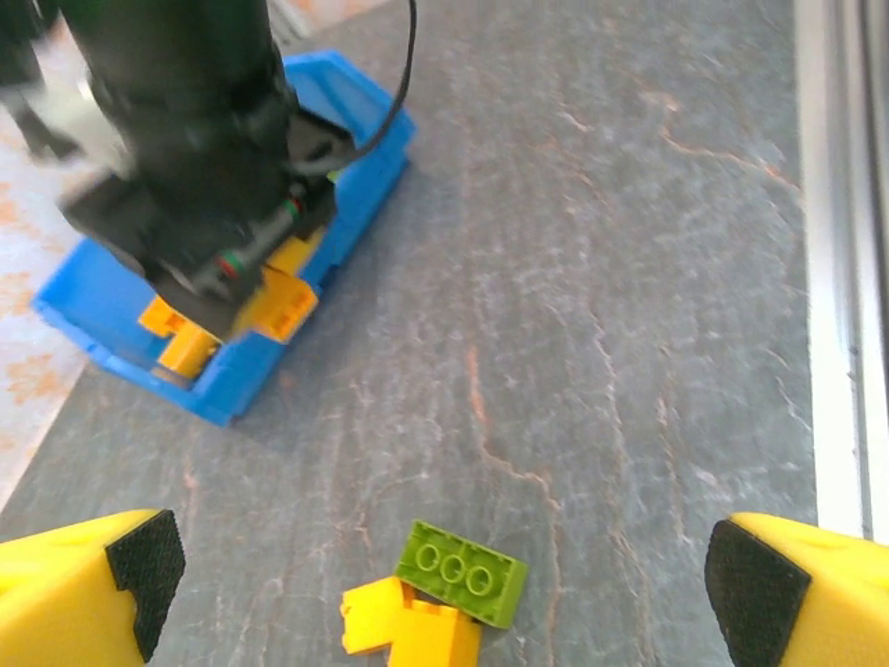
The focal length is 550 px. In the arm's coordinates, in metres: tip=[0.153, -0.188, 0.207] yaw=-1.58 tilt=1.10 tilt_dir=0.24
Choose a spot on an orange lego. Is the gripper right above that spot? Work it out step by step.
Orange lego: pixel (410, 632)
Spot straight below the gripper: (650, 636)
Gap right in the picture ≈ -0.106 m
Gap up in the picture ≈ 0.004 m
Picture right, in the arm's axes = (cos(yaw), sin(yaw)) = (cos(-1.58), sin(-1.58)) = (-0.009, -1.000)
Picture up, in the arm's axes = (-sin(yaw), cos(yaw)) = (1.000, -0.009)
Move = gap right × picture right + gap up × picture up = -0.106 × (-0.009, -1.000) + 0.004 × (1.000, -0.009) = (0.005, 0.106) m
Target = tip + move = (0.153, -0.188) + (0.005, 0.106) = (0.158, -0.082) m
Distance to move = √(0.005² + 0.106²) = 0.106 m
Lined up (within 0.02 m)? 0.106 ≥ 0.02, so no
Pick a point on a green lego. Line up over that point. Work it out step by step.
Green lego: pixel (461, 571)
Spot straight below the gripper: (650, 636)
Gap right in the picture ≈ -0.083 m
Gap up in the picture ≈ 0.031 m
Picture right, in the arm's axes = (cos(yaw), sin(yaw)) = (cos(-1.58), sin(-1.58)) = (-0.009, -1.000)
Picture up, in the arm's axes = (-sin(yaw), cos(yaw)) = (1.000, -0.009)
Move = gap right × picture right + gap up × picture up = -0.083 × (-0.009, -1.000) + 0.031 × (1.000, -0.009) = (0.032, 0.083) m
Target = tip + move = (0.153, -0.188) + (0.032, 0.083) = (0.185, -0.105) m
Distance to move = √(0.032² + 0.083²) = 0.089 m
Lined up to begin with (within 0.02 m)? 0.089 ≥ 0.02, so no
